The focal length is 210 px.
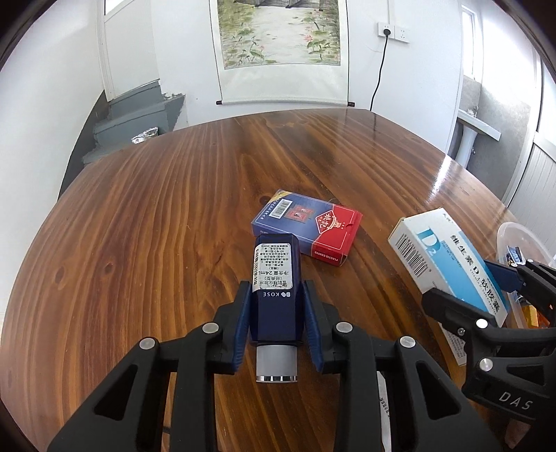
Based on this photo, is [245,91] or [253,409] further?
[245,91]

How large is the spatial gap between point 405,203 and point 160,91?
5.284ft

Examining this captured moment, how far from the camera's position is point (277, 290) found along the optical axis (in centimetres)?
10.8

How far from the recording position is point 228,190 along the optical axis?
26.8cm

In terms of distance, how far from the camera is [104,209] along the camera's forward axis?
0.877 feet

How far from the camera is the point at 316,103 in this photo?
977 millimetres

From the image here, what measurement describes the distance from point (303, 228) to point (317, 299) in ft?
0.31

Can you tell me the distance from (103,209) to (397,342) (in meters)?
0.39

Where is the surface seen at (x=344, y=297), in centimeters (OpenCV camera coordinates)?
(5.5, 5.1, 15.7)

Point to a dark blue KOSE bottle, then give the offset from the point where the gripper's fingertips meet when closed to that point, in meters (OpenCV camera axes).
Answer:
(276, 278), offset (0.001, -0.010, -0.018)

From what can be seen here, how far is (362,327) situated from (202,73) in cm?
140.7

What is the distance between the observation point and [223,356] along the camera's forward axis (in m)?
0.07

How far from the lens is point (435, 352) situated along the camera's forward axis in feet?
0.36

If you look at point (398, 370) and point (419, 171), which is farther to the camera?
point (419, 171)

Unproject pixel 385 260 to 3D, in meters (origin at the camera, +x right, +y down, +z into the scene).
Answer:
(0.103, 0.026, 0.178)

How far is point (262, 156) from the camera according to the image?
33.4 cm

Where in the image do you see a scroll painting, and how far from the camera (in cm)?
(281, 49), 79.8 cm

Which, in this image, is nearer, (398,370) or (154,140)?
(398,370)

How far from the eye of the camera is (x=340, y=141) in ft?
1.23

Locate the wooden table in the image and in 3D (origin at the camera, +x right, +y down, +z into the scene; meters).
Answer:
[156, 216], at (-0.150, -0.020, 0.242)
